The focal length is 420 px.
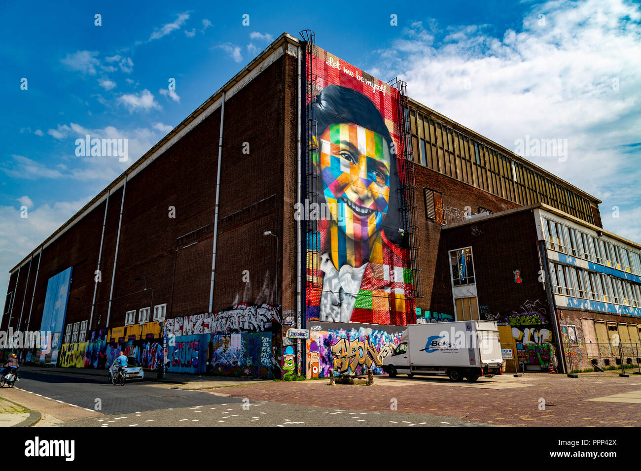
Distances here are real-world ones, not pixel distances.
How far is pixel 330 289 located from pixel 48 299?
58.3 metres

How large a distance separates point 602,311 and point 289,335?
82.8 ft

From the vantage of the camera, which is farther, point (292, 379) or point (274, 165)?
point (274, 165)

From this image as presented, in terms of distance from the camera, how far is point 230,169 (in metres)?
32.8

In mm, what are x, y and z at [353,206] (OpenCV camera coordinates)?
(2291, -2015, 29359)

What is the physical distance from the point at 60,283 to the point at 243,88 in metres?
47.5

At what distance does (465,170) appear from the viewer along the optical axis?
136ft

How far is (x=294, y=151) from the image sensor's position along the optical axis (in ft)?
90.7

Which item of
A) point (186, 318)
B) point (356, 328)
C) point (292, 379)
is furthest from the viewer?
point (186, 318)

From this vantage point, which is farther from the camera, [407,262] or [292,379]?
[407,262]

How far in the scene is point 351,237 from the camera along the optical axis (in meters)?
28.6

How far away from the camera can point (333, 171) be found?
28812 mm

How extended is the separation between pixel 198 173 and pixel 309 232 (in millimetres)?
15324

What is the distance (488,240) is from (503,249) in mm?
1571

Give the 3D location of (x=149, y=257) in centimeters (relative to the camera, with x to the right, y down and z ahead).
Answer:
(-1700, 218, 4181)

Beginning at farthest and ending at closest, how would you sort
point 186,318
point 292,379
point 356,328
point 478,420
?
point 186,318 > point 356,328 > point 292,379 > point 478,420

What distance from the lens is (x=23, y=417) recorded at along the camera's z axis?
1005cm

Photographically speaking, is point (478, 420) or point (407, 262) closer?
point (478, 420)

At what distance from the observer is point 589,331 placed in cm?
3031

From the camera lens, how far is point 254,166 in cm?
3012

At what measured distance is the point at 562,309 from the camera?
28.5 m

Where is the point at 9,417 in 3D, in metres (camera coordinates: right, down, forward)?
(-7.36, 4.31, 9.94)

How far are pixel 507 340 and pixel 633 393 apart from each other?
17288mm
